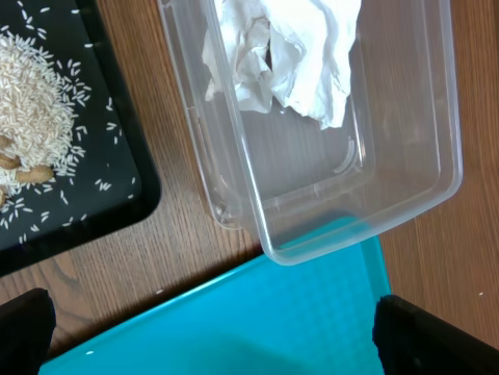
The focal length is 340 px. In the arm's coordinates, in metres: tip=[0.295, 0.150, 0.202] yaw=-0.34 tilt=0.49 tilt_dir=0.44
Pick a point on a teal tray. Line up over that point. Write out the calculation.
Teal tray: at (278, 319)
Spot straight below the gripper: (128, 199)
Offset right in the picture ≈ 0.149 m
Offset up in the picture ≈ -0.134 m
Picture right, in the arm's axes = (cos(yaw), sin(yaw)) = (cos(-0.34), sin(-0.34)) = (0.943, -0.333)
Picture up, in the arm's axes = (-sin(yaw), cos(yaw)) = (0.333, 0.943)
Move = offset right × picture right + offset up × picture up = 0.149 × (0.943, -0.333) + (-0.134) × (0.333, 0.943) = (0.096, -0.176) m
New position = tip + move = (0.295, 0.150) + (0.096, -0.176) = (0.391, -0.026) m
Length of the move = √(0.096² + (-0.176)²) = 0.200 m
Lined up before the move (within 0.02 m)? 0.200 ≥ 0.02, so no
